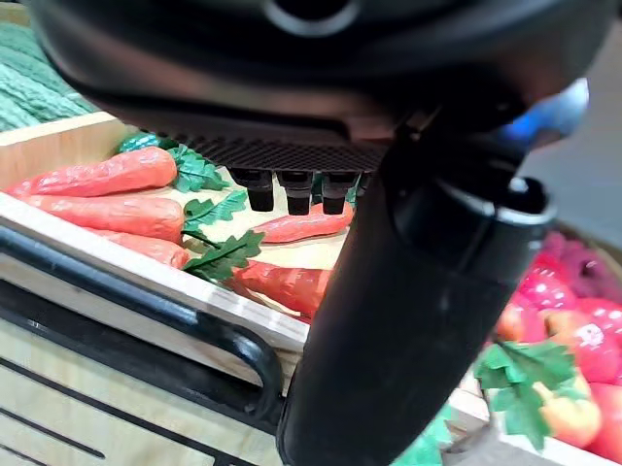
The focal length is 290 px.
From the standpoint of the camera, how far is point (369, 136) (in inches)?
2.28

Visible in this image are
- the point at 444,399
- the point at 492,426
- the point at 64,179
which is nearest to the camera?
the point at 444,399

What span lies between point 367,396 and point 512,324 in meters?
0.24

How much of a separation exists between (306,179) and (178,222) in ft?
0.51

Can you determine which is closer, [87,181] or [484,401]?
[484,401]

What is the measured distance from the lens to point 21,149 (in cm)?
22.7

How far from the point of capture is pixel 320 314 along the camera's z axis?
0.07 meters

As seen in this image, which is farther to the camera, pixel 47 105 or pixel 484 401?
pixel 47 105

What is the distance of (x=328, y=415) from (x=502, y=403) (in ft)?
0.50

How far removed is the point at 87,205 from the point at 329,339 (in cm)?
25.0

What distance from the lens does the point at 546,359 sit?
0.630 feet

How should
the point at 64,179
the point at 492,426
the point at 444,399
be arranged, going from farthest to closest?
1. the point at 64,179
2. the point at 492,426
3. the point at 444,399

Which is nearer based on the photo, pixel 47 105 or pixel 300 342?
pixel 300 342

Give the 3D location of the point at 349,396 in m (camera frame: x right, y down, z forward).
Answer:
(0.005, 0.034, 0.066)

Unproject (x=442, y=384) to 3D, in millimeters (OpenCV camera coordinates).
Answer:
(23, 28, 60)

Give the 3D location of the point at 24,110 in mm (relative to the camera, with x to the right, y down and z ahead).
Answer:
(-299, -133, 284)

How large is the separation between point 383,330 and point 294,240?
0.27m

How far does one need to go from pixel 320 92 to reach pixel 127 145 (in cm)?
35.1

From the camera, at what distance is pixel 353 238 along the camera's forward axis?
2.45 inches

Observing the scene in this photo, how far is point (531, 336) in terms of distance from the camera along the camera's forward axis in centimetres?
25.2

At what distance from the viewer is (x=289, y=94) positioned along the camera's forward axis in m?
0.05

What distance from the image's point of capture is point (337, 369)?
0.214 ft

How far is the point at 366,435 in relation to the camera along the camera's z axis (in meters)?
0.07
